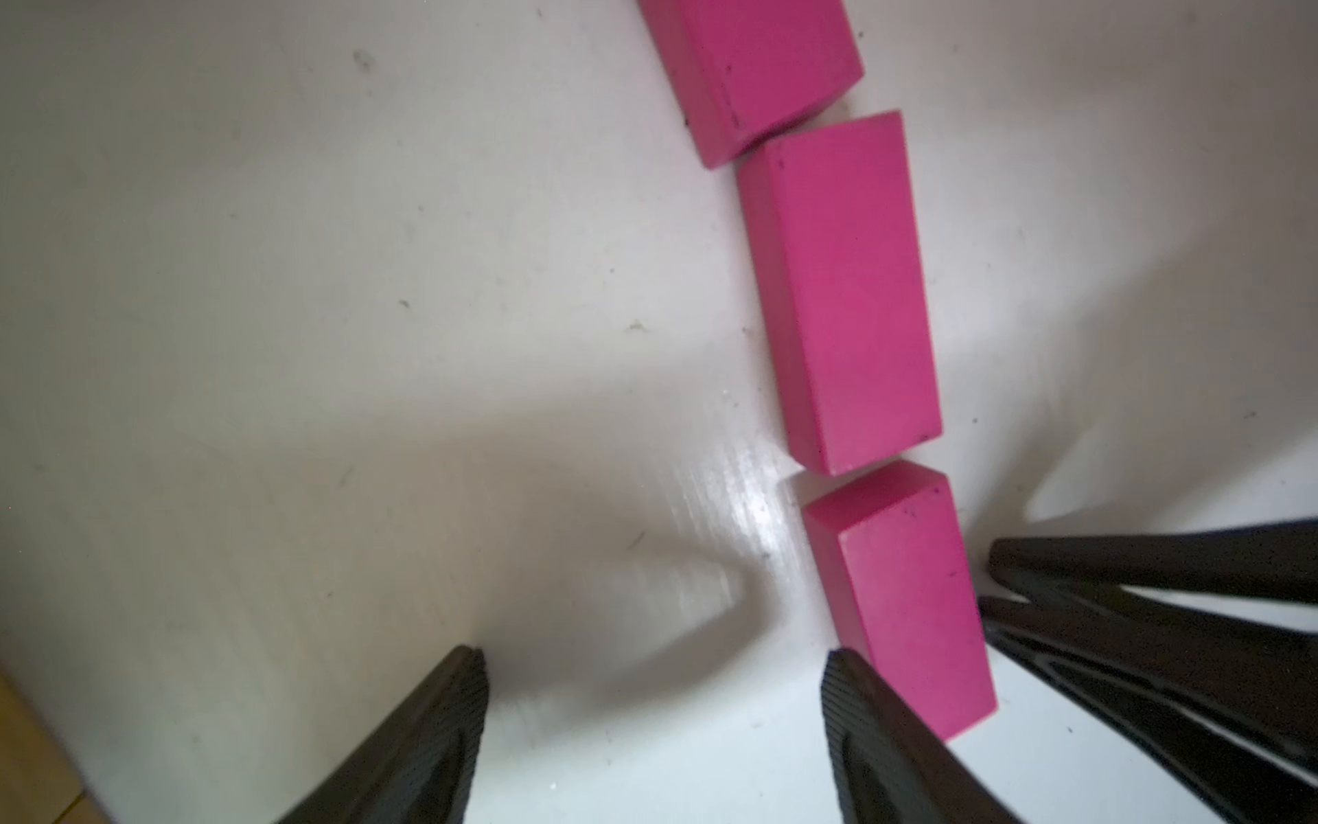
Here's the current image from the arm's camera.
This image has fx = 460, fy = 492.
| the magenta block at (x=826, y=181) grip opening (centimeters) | 3.0 |
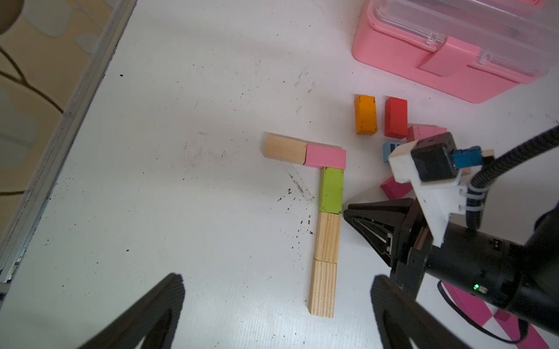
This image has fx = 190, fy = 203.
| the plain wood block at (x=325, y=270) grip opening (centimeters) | 3.2 |
